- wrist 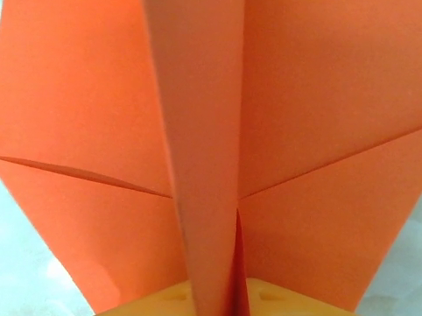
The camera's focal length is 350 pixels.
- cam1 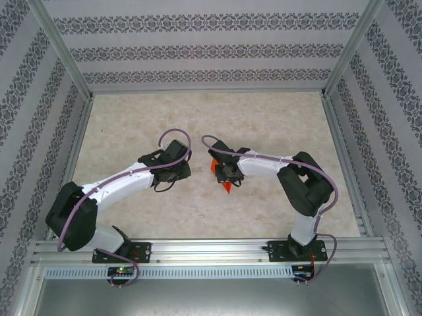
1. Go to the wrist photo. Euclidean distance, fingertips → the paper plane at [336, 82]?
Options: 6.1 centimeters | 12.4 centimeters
6.1 centimeters
